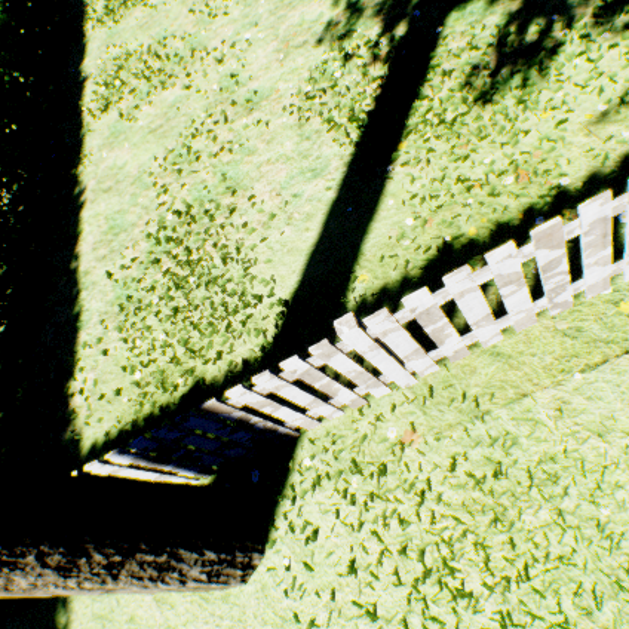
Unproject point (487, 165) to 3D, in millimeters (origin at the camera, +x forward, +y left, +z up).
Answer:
(4592, -1660, 1451)

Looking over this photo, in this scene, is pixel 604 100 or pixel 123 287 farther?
pixel 123 287

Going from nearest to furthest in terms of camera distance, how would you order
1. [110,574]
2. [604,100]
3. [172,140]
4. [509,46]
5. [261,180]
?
1. [110,574]
2. [604,100]
3. [509,46]
4. [261,180]
5. [172,140]

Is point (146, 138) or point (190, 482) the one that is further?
point (146, 138)

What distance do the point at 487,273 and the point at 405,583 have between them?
2.30 meters

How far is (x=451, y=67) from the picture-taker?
17.4ft

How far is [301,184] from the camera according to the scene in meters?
5.72

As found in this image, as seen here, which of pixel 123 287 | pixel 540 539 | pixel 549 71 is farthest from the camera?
pixel 123 287

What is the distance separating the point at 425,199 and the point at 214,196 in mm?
3058

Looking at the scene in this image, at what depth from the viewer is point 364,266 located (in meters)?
4.82

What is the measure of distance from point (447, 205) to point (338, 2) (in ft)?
14.2

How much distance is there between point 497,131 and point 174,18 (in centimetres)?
807

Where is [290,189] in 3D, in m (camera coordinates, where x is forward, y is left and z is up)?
(5.79, 0.31, 1.56)

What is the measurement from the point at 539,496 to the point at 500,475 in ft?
0.88

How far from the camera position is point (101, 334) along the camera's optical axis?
647 cm

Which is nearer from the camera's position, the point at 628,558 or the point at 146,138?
the point at 628,558

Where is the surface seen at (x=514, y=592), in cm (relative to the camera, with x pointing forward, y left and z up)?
(325, -130, -182)

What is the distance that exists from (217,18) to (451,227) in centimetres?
694

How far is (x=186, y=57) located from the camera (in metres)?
8.51

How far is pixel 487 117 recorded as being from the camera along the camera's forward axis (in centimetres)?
481

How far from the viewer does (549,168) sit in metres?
4.28

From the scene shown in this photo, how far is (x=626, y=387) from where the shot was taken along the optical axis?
3.39 metres

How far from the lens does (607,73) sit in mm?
4301
